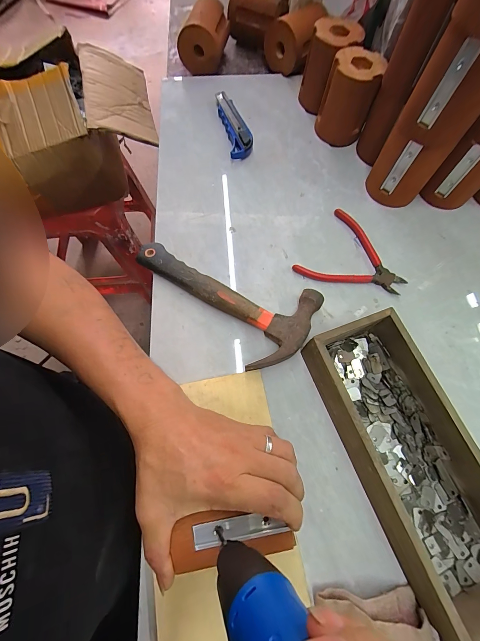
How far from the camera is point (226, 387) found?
33.9cm

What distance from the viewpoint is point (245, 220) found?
42.9 centimetres

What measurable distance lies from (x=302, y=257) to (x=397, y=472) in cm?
28.8

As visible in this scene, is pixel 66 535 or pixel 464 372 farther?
pixel 464 372

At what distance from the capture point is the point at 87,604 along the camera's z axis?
8.81 inches

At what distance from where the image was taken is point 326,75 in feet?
1.448

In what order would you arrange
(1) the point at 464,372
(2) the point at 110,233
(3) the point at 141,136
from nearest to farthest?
(1) the point at 464,372, (3) the point at 141,136, (2) the point at 110,233

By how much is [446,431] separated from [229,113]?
55.9 cm

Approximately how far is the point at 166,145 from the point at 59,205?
389 millimetres

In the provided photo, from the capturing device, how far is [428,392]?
303 millimetres

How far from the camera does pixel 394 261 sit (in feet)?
1.322

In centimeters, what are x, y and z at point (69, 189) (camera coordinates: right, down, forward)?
(-39.0, -29.9, 65.4)

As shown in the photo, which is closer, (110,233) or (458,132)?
(458,132)

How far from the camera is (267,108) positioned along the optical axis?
532 mm

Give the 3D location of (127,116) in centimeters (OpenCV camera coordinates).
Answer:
(-25.4, -46.0, 64.6)

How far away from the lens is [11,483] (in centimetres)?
17.5

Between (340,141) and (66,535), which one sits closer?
(66,535)

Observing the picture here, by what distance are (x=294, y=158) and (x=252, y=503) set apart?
1.592 ft

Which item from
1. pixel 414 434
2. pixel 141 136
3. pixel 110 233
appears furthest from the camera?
pixel 110 233

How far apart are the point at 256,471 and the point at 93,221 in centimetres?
78.0

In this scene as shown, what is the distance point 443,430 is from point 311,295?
20.2 centimetres

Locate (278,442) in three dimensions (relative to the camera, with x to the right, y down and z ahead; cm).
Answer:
(3.4, 10.7, 25.1)

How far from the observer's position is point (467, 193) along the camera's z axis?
1.382ft
